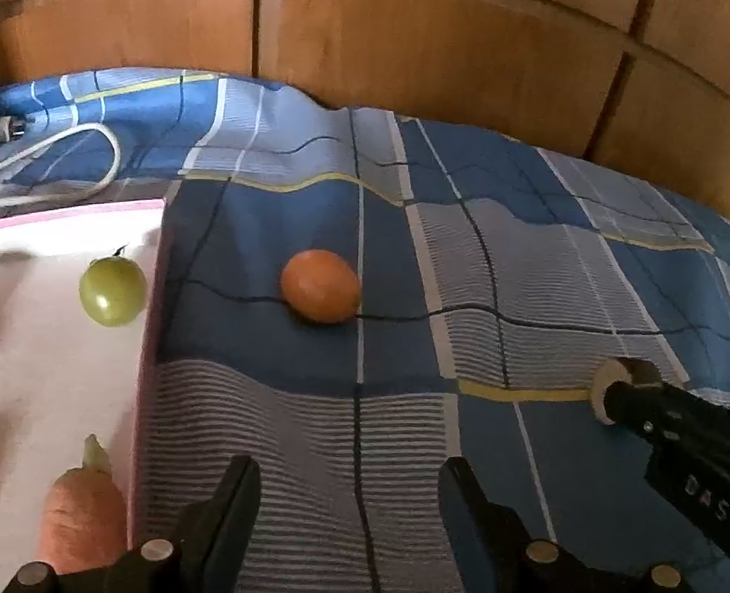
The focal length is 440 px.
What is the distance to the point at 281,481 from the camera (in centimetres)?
14.7

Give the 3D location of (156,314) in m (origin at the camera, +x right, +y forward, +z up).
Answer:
(-0.092, 0.179, -0.006)

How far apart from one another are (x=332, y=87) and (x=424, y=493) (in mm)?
392

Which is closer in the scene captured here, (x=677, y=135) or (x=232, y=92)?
(x=232, y=92)

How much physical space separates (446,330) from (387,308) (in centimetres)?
3.3

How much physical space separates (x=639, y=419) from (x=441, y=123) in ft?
1.13

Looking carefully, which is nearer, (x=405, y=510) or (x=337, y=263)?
(x=405, y=510)

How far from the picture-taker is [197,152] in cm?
31.6

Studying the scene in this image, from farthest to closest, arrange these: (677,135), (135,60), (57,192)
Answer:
(677,135)
(135,60)
(57,192)

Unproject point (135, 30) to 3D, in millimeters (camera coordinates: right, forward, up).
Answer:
(-222, 335, 276)

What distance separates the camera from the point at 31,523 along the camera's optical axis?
112 millimetres

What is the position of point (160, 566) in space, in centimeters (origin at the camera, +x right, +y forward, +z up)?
(-3.8, 6.3, -4.9)

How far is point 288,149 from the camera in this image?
0.33m

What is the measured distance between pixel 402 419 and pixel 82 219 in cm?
20.3

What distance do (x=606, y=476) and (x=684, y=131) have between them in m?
0.51

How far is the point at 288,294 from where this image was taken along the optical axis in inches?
8.22

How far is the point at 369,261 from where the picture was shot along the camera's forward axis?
25.0 cm

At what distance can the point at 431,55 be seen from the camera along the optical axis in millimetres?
393

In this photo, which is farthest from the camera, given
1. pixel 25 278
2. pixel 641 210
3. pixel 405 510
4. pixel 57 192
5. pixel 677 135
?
pixel 677 135

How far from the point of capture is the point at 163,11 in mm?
329

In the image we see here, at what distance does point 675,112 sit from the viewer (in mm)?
422

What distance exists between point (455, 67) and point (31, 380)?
1.457 ft

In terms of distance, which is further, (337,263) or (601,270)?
(601,270)
